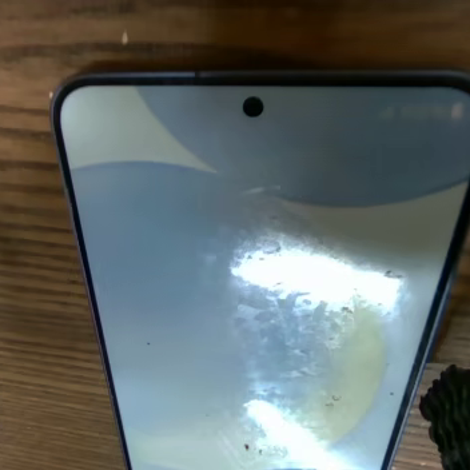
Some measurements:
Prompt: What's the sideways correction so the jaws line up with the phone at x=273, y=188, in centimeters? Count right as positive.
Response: +1.5

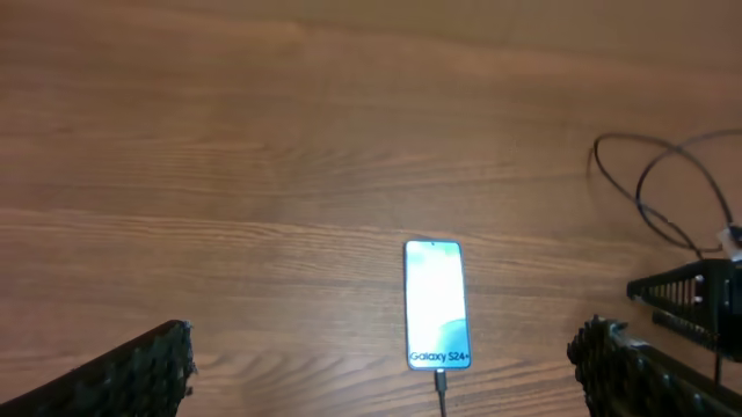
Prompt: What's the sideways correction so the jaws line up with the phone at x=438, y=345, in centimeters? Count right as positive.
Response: +7.9

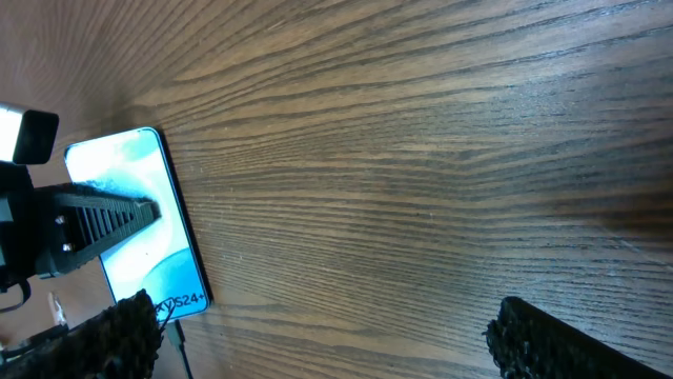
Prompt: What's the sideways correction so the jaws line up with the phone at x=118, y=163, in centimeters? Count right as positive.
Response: -17.7

